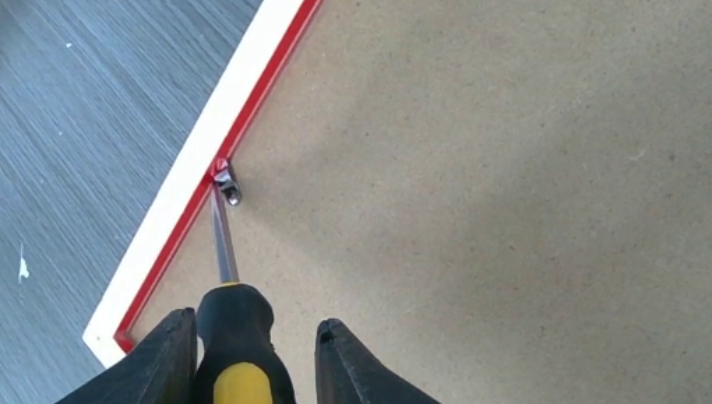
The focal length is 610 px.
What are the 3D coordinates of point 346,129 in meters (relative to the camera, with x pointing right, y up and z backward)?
(-0.004, 0.026, -0.228)

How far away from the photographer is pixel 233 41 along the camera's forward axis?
0.857 ft

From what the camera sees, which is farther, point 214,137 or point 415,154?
point 214,137

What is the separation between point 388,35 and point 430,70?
21 mm

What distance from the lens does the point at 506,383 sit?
20.4 cm

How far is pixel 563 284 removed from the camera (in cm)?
19.7

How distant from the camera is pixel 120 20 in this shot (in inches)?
11.31

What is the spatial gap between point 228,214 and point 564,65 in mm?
136

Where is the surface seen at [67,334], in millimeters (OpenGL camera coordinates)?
(-156, -72, -306)

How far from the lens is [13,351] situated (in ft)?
1.068

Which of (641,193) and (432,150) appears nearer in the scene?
(641,193)

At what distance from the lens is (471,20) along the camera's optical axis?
0.210 metres

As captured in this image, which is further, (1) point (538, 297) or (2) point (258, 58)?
(2) point (258, 58)

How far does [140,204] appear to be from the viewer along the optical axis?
0.927 feet

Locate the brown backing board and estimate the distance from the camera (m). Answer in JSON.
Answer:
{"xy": [594, 167], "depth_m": 0.195}

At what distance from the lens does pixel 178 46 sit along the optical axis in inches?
10.75

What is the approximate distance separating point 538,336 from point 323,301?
0.078 meters

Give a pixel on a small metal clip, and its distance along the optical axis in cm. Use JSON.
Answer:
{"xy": [226, 185], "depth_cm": 24.8}

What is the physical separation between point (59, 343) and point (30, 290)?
3.7 centimetres
